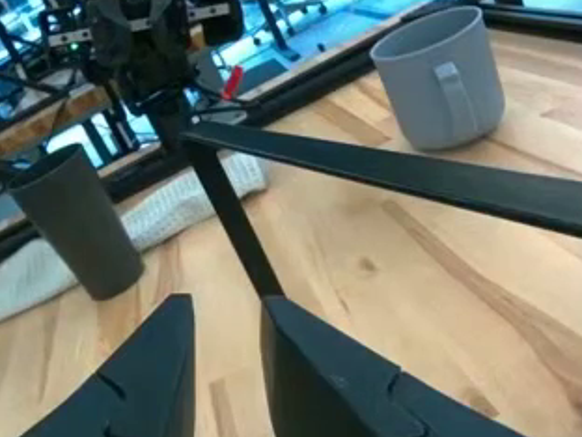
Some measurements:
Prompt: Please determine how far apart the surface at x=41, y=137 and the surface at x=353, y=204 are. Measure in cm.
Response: I'd say 141.6 cm.

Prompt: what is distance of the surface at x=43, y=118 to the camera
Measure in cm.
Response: 165.4 cm from the camera.

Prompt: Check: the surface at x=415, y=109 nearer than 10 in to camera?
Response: no

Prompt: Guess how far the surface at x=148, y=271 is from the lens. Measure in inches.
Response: Estimated at 21.7 in.

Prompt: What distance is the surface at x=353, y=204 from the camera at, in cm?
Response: Roughly 50.8 cm from the viewpoint.

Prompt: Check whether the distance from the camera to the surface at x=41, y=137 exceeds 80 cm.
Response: yes

